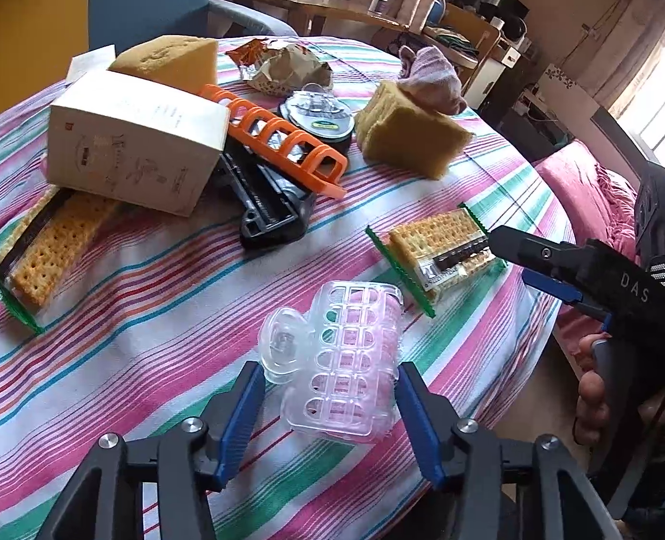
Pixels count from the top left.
**what is distance of pixel (351, 493) to the camera
Give it in centimeters. Answer in JSON.**
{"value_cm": 10.1}

**Pixel (358, 203) is further than pixel (155, 176) by how much in centimeters? Answer in JSON.**
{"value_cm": 7.2}

**Report the point-to-point distance between pixel (303, 328) and pixel (154, 160). Give it in centimeters. Answer in JSON.**
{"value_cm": 10.6}

**Could you estimate how far pixel (303, 328) is from the camera in centimeters? Answer in JSON.**
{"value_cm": 12.1}

**How long would a straight line from pixel (126, 317) to pixel (358, 203) be in centimeters? Answer in JSON.**
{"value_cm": 15.6}

**What is the direct line distance between pixel (155, 176) and pixel (346, 351) in centimeters? Answer in JSON.**
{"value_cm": 12.4}

